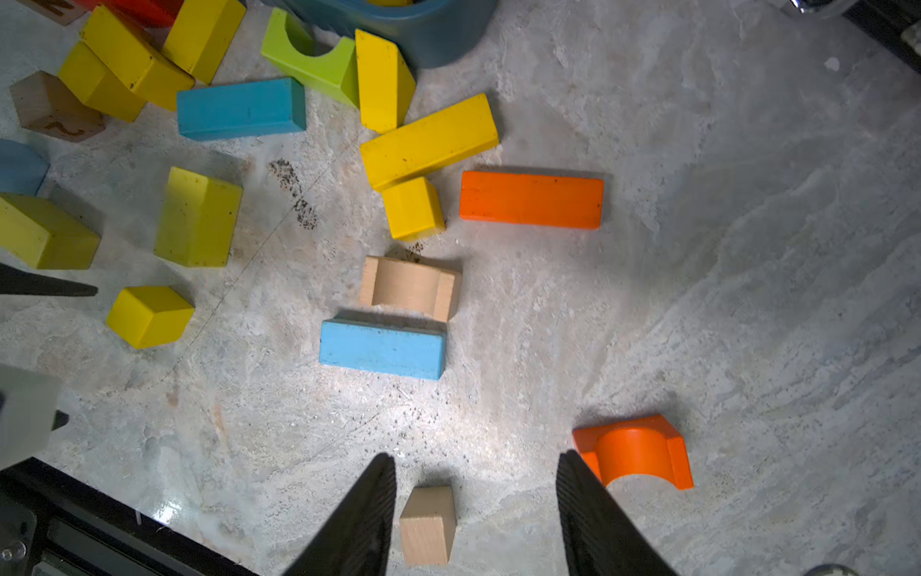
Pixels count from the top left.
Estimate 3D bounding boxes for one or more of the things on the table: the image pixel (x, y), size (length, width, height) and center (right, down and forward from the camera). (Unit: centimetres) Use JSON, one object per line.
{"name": "wooden arch block", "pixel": [286, 43], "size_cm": [6.7, 3.4, 2.8], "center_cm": [-9.4, -14.0, 21.9]}
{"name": "natural wooden block", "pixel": [434, 292], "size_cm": [6.2, 2.9, 2.9], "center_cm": [-3.0, 0.0, 21.7]}

